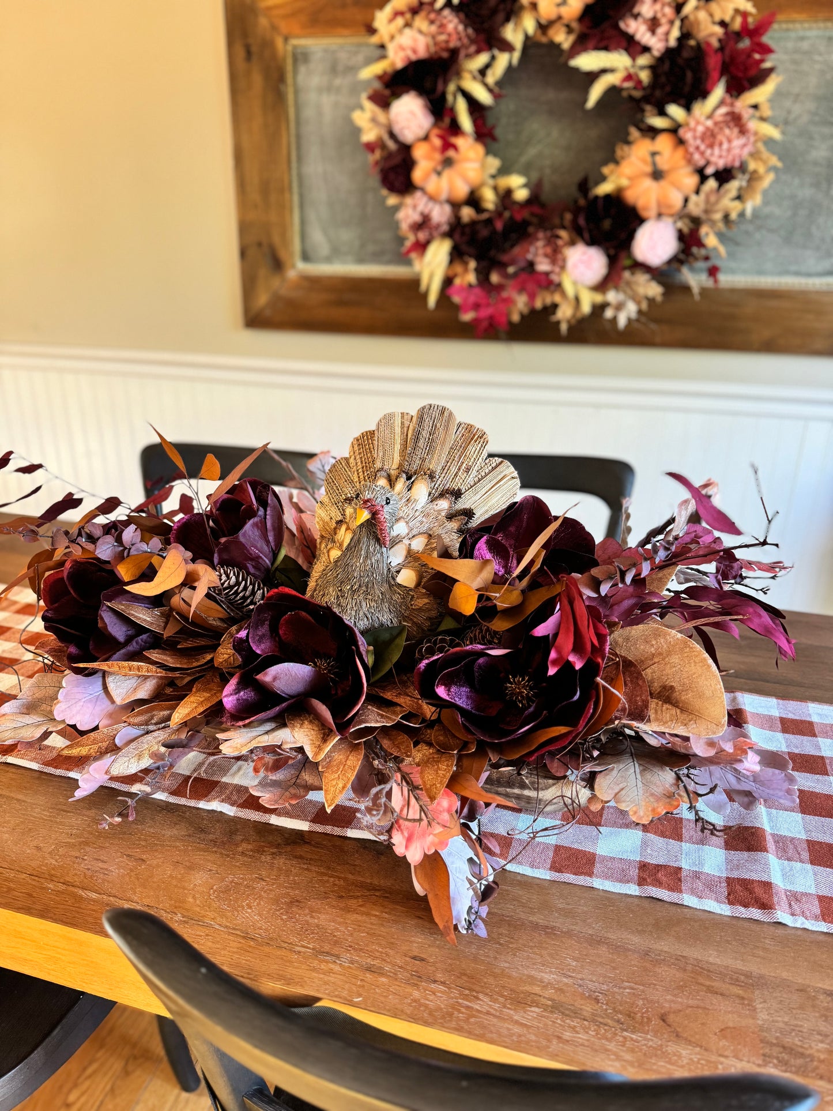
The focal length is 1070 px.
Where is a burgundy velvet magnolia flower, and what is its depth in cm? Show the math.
Position in the image: (526, 679)
Endpoints: (432, 703), (605, 646)
Apparent size = √((605 - 432)² + (703 - 646)²) = 182 px
Real size ≈ 15.2 cm
Depth = focal length · real size / apparent size = 1070 · 15.2 / 182 = 89.4 cm
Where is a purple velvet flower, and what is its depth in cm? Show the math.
Position in the image: (298, 662)
Endpoints: (238, 654), (369, 672)
Apparent size = √((369 - 238)² + (672 - 654)²) = 132 px
Real size ≈ 11.3 cm
Depth = focal length · real size / apparent size = 1070 · 11.3 / 132 = 91.6 cm
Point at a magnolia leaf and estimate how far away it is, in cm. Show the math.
Position in the image: (674, 679)
Endpoints: (632, 625), (719, 734)
Apparent size = √((719 - 632)² + (734 - 625)²) = 139 px
Real size ≈ 11.5 cm
Depth = focal length · real size / apparent size = 1070 · 11.5 / 139 = 88.5 cm
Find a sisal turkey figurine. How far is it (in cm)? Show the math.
Position in the image: (402, 516)
Endpoints: (340, 613), (460, 422)
Apparent size = √((460 - 340)² + (613 - 422)²) = 226 px
Real size ≈ 21.1 cm
Depth = focal length · real size / apparent size = 1070 · 21.1 / 226 = 99.9 cm
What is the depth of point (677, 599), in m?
0.96
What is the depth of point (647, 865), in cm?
96.6
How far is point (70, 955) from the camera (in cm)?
91.7
